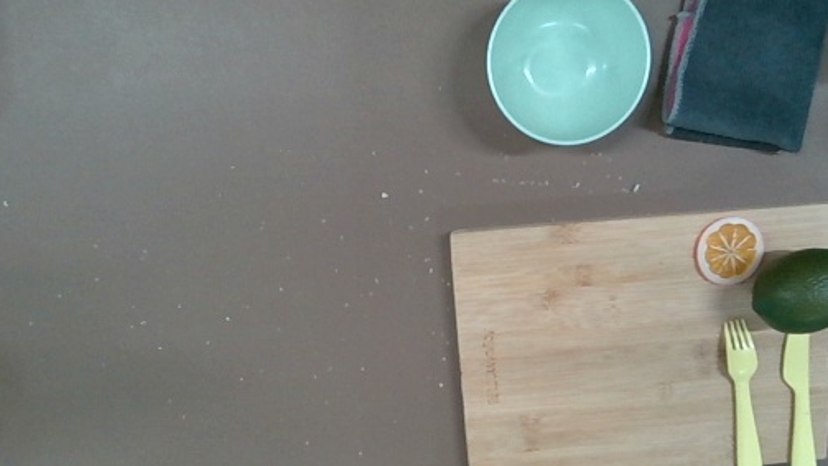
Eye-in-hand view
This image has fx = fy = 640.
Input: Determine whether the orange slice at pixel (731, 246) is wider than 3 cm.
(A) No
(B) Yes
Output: B
